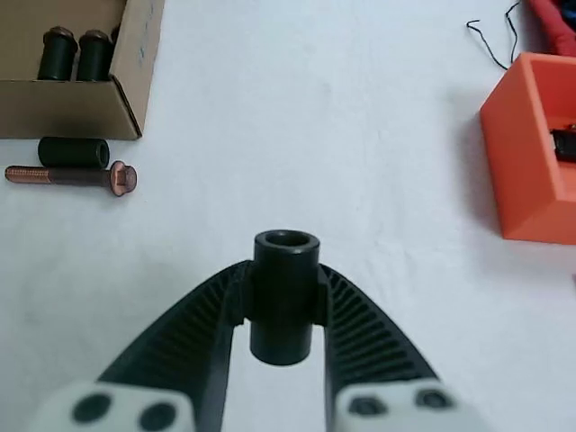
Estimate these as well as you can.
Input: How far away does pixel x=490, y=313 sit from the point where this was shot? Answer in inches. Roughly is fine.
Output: About 9 in.
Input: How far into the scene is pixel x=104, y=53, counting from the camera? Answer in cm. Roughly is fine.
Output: Roughly 27 cm from the viewpoint.
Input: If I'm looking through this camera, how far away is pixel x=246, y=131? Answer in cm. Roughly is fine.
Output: That's 27 cm.
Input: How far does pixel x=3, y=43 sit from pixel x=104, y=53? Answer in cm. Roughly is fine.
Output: Best guess: 9 cm.
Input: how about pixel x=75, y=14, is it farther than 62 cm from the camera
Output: no
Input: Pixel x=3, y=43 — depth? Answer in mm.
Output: Somewhere near 289 mm.
